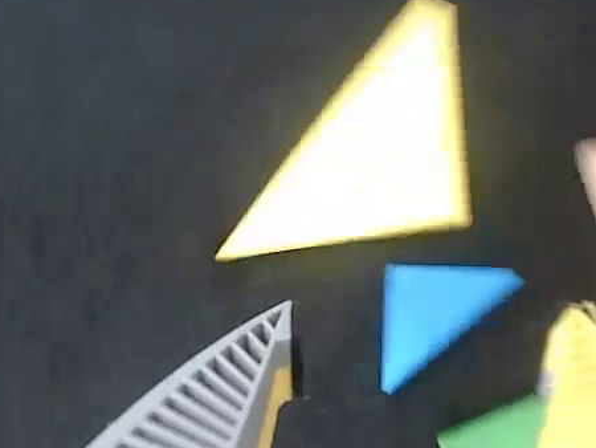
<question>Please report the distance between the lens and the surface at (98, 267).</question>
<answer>184 millimeters</answer>
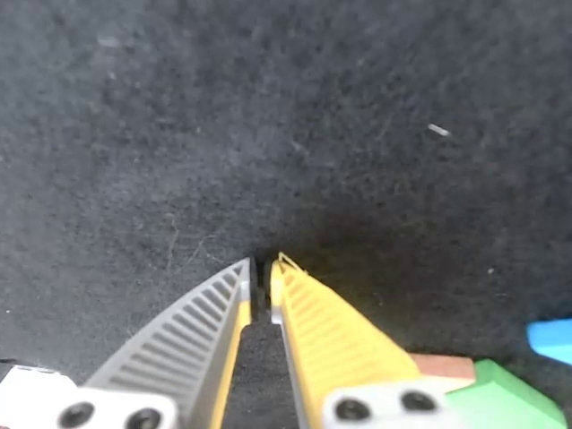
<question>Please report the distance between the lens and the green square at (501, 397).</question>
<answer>115 millimeters</answer>
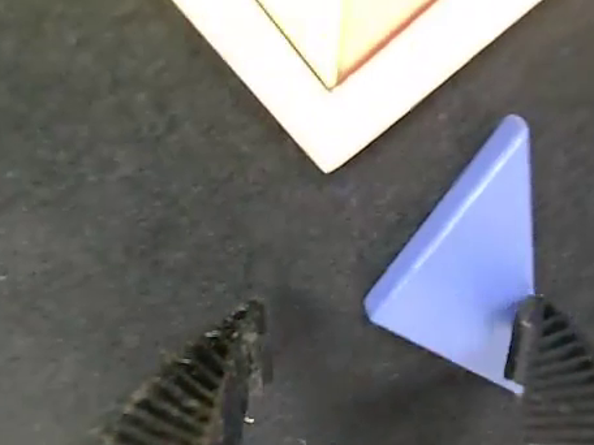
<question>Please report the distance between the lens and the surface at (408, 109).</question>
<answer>112 millimeters</answer>
